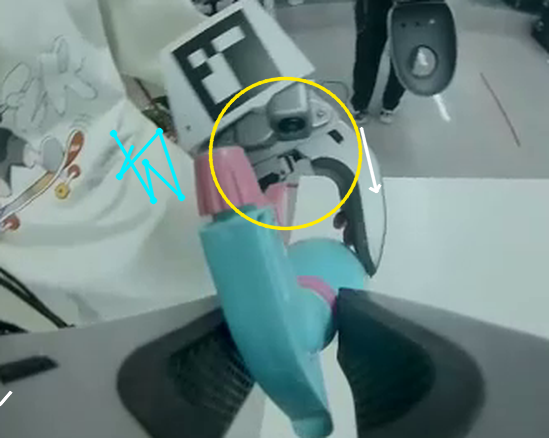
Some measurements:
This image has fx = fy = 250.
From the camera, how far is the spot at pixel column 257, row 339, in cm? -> 8.0
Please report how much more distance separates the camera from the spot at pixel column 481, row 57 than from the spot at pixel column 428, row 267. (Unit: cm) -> 117.5
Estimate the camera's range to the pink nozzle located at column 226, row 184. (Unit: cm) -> 6.2
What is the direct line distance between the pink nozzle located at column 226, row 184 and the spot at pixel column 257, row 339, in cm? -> 5.1
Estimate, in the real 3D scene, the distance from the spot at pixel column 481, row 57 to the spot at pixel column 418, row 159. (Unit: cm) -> 165.9
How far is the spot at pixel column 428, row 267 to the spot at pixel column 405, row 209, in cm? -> 14.7
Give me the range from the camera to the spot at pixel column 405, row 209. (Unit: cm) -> 55.6
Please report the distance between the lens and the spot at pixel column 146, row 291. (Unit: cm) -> 26.9
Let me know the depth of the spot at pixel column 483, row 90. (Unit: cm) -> 152.0
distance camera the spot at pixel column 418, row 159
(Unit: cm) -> 145.0
